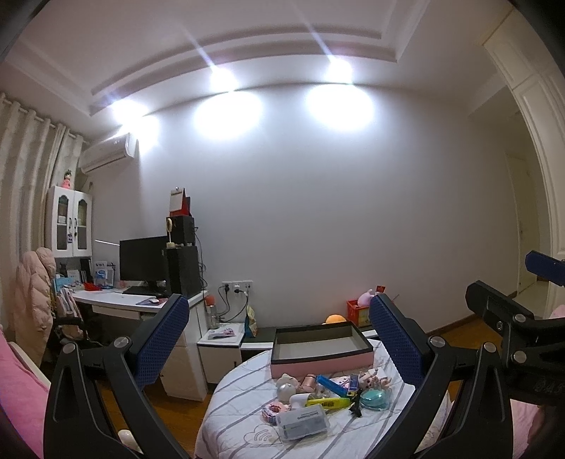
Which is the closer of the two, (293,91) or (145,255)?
(145,255)

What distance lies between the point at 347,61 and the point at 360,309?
206.7 cm

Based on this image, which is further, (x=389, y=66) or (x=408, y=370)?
(x=389, y=66)

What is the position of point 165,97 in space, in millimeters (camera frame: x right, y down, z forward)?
(-1112, -1340, 1652)

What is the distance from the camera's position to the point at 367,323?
1379mm

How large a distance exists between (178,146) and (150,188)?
467mm

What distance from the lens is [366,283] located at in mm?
1604

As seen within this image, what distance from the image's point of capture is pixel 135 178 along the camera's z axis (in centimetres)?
176.0

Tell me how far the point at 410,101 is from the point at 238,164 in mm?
1952

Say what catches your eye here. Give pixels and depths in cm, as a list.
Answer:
- worktop (240,417): 31.8 cm

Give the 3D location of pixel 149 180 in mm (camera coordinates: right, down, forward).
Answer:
(-1193, -482, 1746)

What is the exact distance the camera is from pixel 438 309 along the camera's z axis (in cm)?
154.9

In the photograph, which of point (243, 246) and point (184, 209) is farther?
point (243, 246)

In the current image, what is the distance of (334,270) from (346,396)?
4.307ft

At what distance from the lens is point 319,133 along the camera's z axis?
170.2cm

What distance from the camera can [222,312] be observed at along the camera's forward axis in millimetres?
1618

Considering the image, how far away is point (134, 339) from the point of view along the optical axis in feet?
0.214

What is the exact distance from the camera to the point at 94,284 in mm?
1621
